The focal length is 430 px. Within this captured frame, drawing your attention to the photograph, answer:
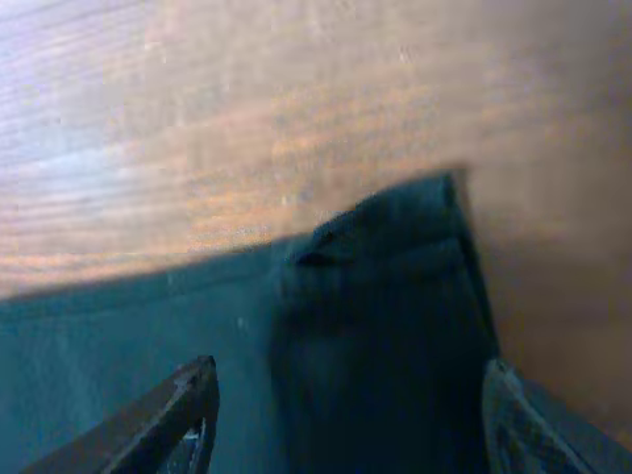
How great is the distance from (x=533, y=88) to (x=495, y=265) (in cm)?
5.0

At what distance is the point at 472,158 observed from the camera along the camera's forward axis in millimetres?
113

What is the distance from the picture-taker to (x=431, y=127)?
0.120 m

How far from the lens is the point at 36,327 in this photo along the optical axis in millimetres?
159

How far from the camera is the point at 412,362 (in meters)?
0.106

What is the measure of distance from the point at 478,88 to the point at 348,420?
97mm

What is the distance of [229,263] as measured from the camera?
0.134 meters

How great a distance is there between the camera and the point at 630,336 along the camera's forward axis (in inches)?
3.50

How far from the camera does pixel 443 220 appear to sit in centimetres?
11.1

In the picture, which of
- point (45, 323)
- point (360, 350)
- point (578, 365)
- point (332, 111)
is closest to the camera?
point (578, 365)

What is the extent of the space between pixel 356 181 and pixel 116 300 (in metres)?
0.089

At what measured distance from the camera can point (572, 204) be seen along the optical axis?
10.0 cm

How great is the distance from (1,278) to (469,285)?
0.563ft

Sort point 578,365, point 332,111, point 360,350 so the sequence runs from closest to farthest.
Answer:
1. point 578,365
2. point 360,350
3. point 332,111

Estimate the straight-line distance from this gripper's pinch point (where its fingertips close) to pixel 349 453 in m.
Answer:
0.023

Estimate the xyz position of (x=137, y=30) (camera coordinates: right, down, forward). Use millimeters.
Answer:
(-73, -85, 180)

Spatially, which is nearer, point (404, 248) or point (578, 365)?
point (578, 365)

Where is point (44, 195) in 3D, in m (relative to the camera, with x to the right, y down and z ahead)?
(-0.106, -0.016, 0.176)

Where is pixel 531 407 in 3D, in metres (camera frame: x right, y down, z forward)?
(0.036, 0.029, 0.069)

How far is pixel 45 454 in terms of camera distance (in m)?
0.142

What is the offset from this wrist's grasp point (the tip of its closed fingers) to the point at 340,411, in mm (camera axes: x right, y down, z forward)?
(-1, 11, 15)

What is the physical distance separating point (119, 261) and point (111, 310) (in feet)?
0.054

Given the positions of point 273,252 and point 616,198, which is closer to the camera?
point 616,198

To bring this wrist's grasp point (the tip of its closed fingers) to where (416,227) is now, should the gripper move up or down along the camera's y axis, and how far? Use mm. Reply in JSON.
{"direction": "up", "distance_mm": 37}

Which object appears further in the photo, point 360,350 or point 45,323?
point 45,323

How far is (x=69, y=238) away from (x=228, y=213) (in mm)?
68

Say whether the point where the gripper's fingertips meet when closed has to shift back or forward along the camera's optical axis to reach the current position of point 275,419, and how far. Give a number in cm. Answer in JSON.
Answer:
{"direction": "forward", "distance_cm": 2.1}
